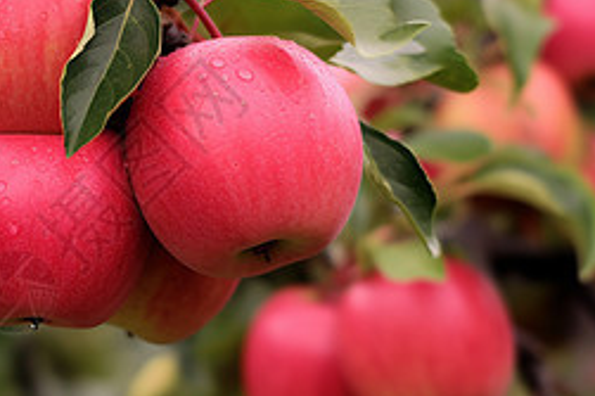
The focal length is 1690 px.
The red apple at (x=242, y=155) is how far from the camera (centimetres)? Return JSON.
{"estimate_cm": 49.9}

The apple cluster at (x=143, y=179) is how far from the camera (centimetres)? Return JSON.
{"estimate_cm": 50.9}

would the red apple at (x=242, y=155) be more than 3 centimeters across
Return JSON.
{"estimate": true}

